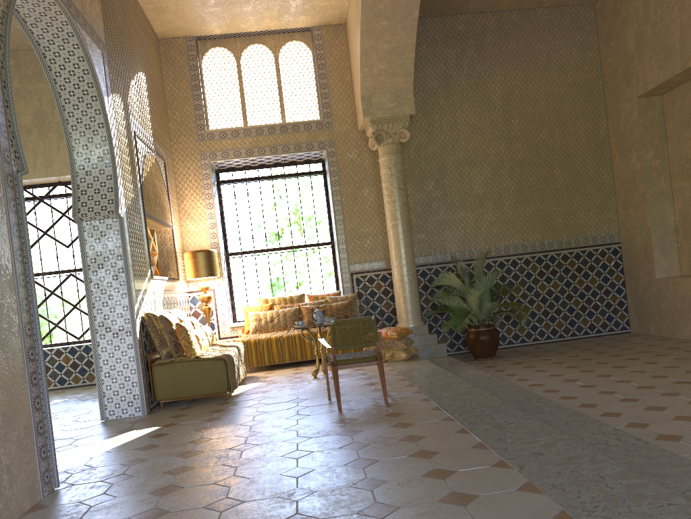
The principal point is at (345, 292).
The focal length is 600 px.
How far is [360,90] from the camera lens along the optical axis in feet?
43.9

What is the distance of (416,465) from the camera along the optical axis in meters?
5.29

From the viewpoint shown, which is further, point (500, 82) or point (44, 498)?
point (500, 82)

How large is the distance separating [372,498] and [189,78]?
1237cm

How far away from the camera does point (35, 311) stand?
5840mm

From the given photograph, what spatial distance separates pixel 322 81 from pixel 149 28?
405 cm

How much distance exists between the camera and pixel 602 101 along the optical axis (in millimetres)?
15072

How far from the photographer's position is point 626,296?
15142 mm

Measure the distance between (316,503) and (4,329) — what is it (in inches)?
123

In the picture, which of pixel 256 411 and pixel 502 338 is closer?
pixel 256 411

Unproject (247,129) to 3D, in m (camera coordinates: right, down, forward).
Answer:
(-2.35, -3.93, 14.38)

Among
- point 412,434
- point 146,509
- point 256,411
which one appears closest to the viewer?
point 146,509

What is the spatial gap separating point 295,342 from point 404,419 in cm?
632

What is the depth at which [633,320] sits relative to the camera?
1498 cm

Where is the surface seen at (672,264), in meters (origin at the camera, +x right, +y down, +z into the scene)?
(7.58, -0.66, 13.85)

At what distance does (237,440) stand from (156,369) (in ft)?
10.7

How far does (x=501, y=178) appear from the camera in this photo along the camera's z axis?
48.8 feet

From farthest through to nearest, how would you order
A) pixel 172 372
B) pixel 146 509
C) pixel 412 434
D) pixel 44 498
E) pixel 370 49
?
pixel 370 49, pixel 172 372, pixel 412 434, pixel 44 498, pixel 146 509

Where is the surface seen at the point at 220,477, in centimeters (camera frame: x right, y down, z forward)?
(-118, 174, 564)

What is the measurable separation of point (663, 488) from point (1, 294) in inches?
218

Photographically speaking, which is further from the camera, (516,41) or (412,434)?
(516,41)

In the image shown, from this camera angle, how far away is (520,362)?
12.5m

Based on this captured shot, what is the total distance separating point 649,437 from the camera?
6.53 metres
